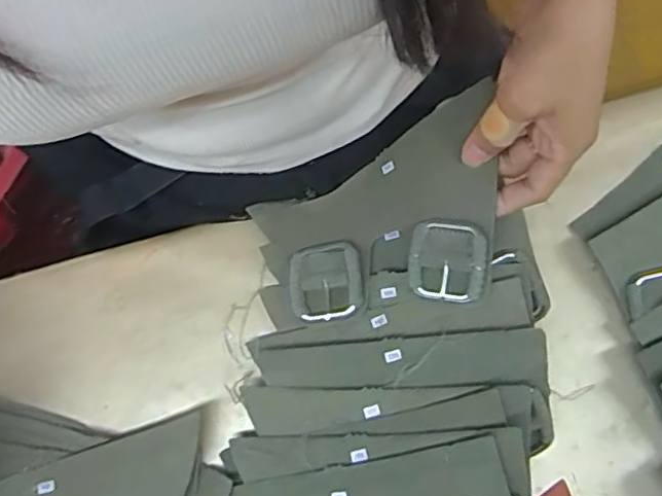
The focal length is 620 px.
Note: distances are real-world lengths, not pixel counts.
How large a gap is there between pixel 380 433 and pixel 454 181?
0.14 m

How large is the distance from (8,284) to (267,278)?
16.6cm

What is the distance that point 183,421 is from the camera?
15.11 inches

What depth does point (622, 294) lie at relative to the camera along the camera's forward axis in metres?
0.36

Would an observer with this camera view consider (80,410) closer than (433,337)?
No

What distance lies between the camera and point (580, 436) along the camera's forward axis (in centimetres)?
36.8

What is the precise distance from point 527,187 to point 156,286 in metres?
0.24

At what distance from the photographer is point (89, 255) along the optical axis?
1.386 feet

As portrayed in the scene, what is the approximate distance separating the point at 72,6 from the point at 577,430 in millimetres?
338

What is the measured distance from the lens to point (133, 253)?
1.374ft

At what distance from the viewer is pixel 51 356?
0.41 m

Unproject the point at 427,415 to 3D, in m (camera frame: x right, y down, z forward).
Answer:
(0.053, 0.087, 0.338)

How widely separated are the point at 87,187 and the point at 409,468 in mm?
255

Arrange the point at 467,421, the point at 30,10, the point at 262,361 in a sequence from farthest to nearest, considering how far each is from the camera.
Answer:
1. the point at 262,361
2. the point at 467,421
3. the point at 30,10

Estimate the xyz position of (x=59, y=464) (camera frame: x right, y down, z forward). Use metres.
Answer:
(-0.149, 0.118, 0.379)

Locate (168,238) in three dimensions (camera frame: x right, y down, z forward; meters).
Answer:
(-0.103, -0.009, 0.416)

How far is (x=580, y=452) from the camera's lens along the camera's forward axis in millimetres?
367

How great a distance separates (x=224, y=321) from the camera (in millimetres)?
402

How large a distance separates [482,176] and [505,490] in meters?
0.17

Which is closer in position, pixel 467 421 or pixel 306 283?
pixel 467 421

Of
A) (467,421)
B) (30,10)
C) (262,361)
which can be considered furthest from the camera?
(262,361)

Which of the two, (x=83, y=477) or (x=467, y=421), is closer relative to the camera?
(x=467, y=421)

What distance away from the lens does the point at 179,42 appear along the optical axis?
20.3cm
